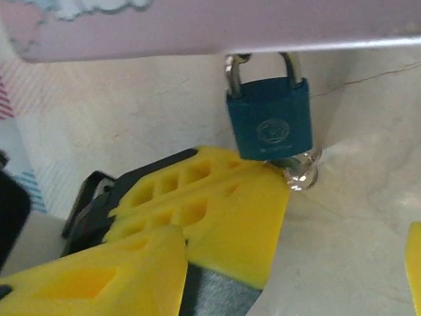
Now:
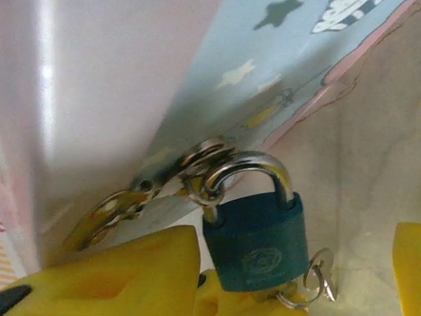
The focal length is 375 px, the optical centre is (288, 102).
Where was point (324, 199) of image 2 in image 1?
[357, 155]
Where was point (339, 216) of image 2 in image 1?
[368, 172]
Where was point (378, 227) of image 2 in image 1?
[405, 186]
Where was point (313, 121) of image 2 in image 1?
[369, 84]
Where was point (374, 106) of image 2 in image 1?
out of view
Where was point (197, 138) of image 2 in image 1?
moved
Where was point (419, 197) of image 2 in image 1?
out of view
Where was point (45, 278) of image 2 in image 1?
on the gripper
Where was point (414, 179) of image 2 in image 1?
out of view
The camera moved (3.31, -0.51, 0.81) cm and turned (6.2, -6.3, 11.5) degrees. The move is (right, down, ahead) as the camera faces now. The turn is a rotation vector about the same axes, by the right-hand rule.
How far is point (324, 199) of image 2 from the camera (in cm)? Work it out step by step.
Same point in image 1: (357, 155)
Lens distortion: small
Corrected for the turn = (357, 155) rotated by (-6.2, 6.3, -11.5) degrees = (416, 179)
Shift in x = 416 - 324 = 92 px
Pixels from centre = 416 - 288 = 128 px
Depth = (focal length * move right - pixels from centre * move ahead) / shift = (375 * 3.31 - 128 * 0.81) / 92 = (1241.25 - 103.68) / 92 = 1137.57 / 92 = 12.4 cm
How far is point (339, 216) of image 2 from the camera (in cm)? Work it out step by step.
Same point in image 1: (368, 172)
Lens distortion: small
Corrected for the turn = (368, 172) rotated by (-6.2, 6.3, -11.5) degrees = (432, 195)
Shift in x = 432 - 339 = 93 px
Pixels from centre = 432 - 288 = 144 px
Depth = (focal length * move right - pixels from centre * move ahead) / shift = (375 * 3.31 - 144 * 0.81) / 93 = (1241.25 - 116.64) / 93 = 1124.61 / 93 = 12.1 cm
